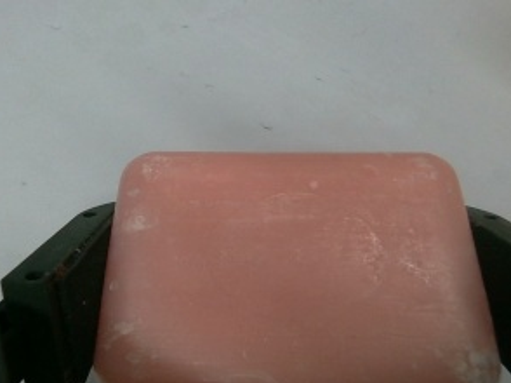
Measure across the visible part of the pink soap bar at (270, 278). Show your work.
Actual span ≈ 7.2 cm
Endpoints: (106, 278), (480, 278)
Span in pixels = 480 - 106 = 374 px
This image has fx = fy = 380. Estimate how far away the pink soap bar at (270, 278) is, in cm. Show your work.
Distance from the camera = focal length × actual span / span in pixels = 380 × 7.2 / 374 = 7.3 cm
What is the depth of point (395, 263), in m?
0.07
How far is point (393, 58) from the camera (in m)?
0.13
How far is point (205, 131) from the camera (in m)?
0.12
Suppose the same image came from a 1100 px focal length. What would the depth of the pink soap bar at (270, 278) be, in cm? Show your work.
Distance from the camera = focal length × actual span / span in pixels = 1100 × 7.2 / 374 = 21.2 cm
